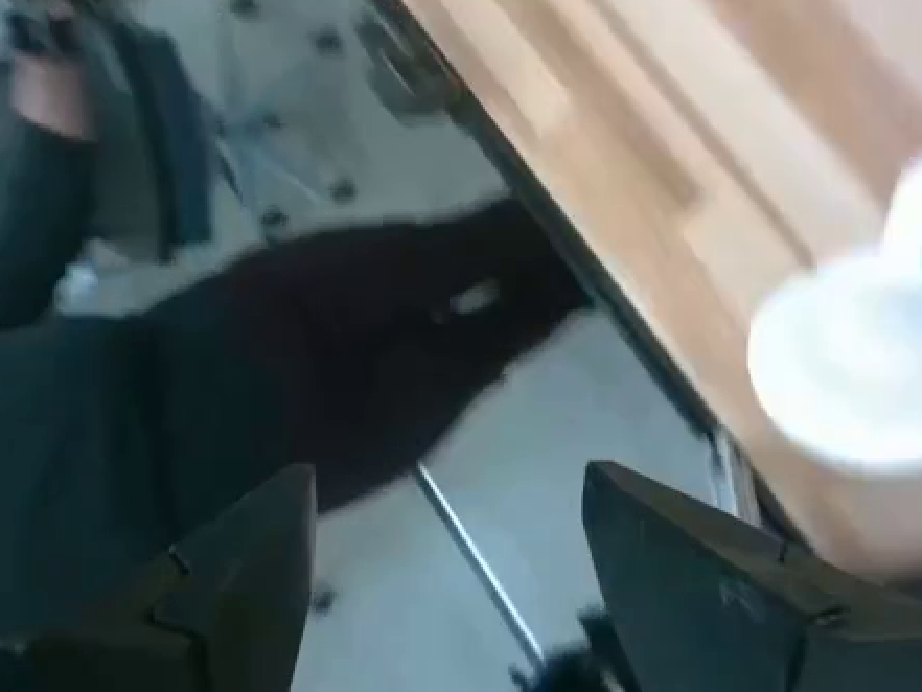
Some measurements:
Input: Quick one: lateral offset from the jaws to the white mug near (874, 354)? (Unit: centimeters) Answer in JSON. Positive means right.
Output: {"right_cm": 22.8}
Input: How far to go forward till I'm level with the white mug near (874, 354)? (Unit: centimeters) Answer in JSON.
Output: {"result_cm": 21.4}
